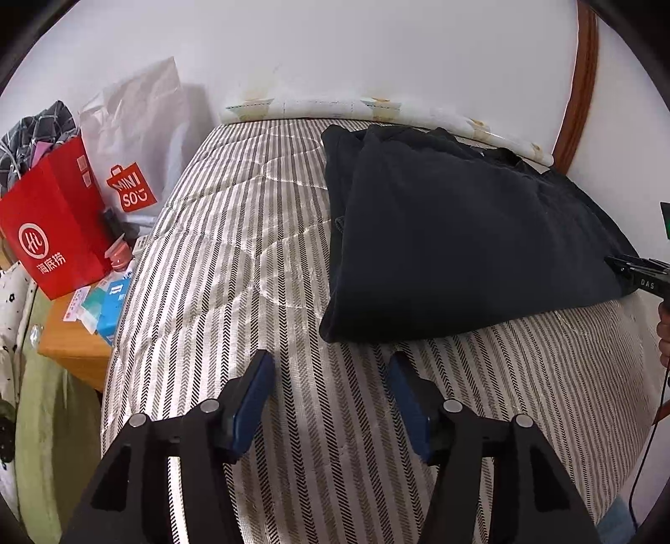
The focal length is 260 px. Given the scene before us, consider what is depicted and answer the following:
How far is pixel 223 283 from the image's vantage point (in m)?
0.15

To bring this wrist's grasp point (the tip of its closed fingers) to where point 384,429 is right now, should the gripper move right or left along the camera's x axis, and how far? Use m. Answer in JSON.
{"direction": "right", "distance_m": 0.024}

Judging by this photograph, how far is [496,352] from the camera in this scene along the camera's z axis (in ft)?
0.42

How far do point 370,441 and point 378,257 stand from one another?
0.09 meters

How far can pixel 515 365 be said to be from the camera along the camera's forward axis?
0.397 feet

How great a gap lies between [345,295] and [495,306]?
0.308 feet

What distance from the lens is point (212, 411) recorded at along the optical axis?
0.07 meters

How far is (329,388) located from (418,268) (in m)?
0.07

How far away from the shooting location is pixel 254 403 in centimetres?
8.7

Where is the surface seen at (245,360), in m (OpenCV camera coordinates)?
(-0.041, 0.035, 0.118)

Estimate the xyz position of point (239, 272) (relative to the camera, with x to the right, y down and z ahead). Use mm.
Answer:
(-56, -10, 155)

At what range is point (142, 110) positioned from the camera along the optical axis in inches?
9.97

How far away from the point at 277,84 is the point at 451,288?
48.2cm

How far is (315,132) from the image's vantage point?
0.35 metres

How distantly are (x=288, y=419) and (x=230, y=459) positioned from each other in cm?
4.2

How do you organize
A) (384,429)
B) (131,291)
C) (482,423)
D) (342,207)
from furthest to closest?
(342,207), (131,291), (384,429), (482,423)

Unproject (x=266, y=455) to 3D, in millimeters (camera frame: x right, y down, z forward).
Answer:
(-27, 70, 90)

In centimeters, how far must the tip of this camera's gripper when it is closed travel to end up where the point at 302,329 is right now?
2.0

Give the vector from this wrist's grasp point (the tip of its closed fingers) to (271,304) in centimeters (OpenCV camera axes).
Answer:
(-3.2, -2.6, 1.1)

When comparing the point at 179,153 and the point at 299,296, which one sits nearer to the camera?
the point at 299,296

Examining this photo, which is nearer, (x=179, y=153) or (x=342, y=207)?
(x=342, y=207)

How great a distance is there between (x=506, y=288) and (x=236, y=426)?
0.16m

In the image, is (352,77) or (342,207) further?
(352,77)

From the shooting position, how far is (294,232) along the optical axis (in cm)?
18.3

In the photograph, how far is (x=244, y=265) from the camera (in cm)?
15.9

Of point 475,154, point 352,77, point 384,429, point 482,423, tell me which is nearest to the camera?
point 482,423

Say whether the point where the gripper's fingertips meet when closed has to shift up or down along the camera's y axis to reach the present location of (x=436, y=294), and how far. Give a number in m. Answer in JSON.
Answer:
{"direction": "up", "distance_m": 0.032}
